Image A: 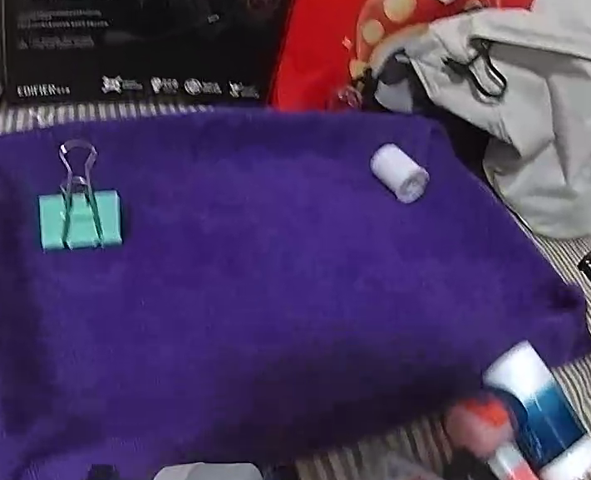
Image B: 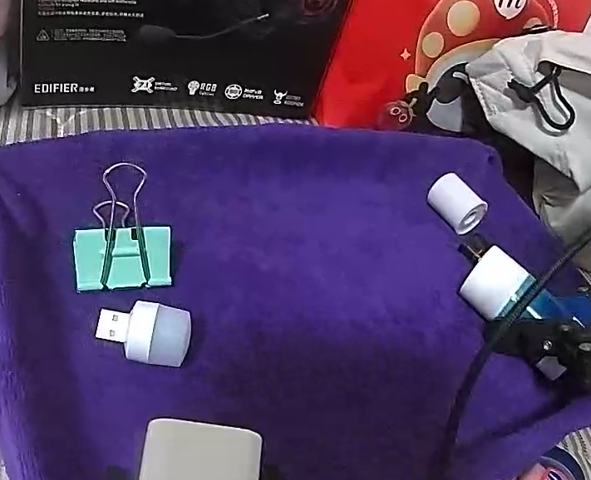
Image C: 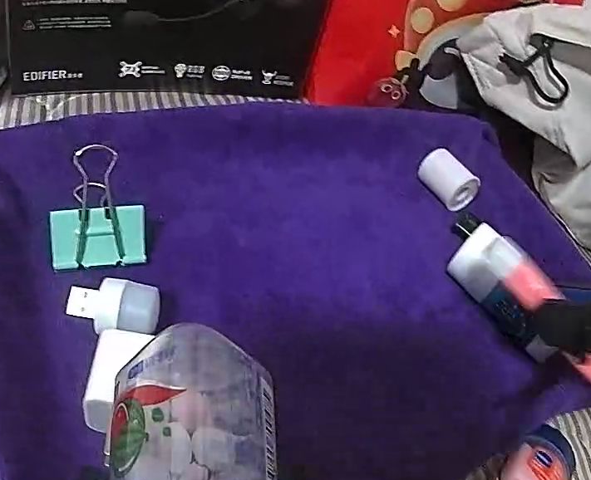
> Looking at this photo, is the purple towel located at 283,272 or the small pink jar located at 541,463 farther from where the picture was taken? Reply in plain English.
Between the small pink jar located at 541,463 and the purple towel located at 283,272, the one that lies farther from the camera is the purple towel.
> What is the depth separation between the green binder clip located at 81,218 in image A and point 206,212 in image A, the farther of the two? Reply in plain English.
With the green binder clip located at 81,218 in image A set to zero depth, point 206,212 in image A sits at 5.0 cm.
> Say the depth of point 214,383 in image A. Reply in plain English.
Point 214,383 in image A lies at roughly 21.3 cm from the camera.
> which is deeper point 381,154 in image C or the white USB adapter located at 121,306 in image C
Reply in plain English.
Out of point 381,154 in image C and the white USB adapter located at 121,306 in image C, the one further from the camera is point 381,154 in image C.
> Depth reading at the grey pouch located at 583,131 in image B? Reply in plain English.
From where the picture was taken, the grey pouch located at 583,131 in image B is about 32.5 cm away.
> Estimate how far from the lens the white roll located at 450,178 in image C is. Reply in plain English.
Measured from the camera, the white roll located at 450,178 in image C is 31.7 cm away.
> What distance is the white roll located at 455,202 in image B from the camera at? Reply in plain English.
Judging by eye, the white roll located at 455,202 in image B is 32.5 cm from the camera.
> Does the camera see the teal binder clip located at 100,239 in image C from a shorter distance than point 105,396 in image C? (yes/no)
No
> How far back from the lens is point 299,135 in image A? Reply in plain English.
The distance from the camera to point 299,135 in image A is 35.6 cm.
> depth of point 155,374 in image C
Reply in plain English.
From the lens, point 155,374 in image C is about 10.0 cm away.
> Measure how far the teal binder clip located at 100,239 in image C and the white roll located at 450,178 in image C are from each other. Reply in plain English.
As the crow flies, the teal binder clip located at 100,239 in image C to the white roll located at 450,178 in image C is 21.5 cm.
